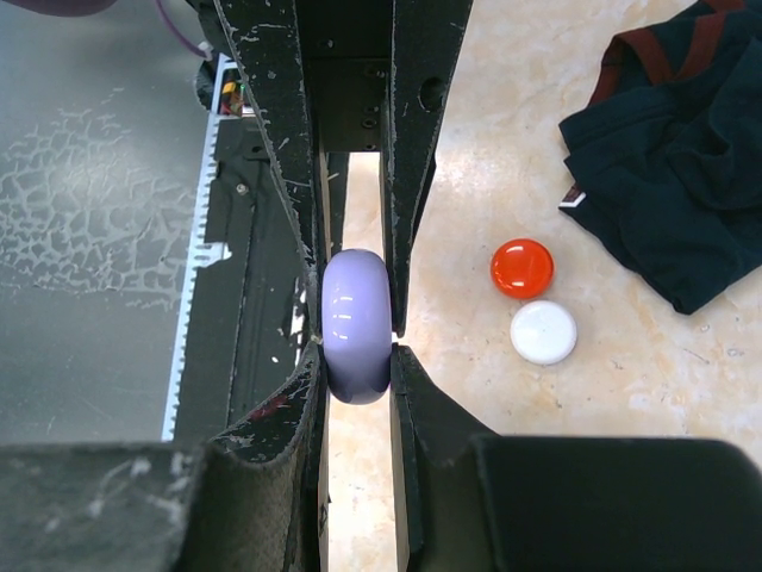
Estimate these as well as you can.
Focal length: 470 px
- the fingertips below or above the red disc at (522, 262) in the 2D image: below
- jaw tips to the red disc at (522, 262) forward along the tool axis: 172 mm
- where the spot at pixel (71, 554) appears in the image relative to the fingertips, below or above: below
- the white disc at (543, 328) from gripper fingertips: 242 mm
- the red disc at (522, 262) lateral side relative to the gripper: right
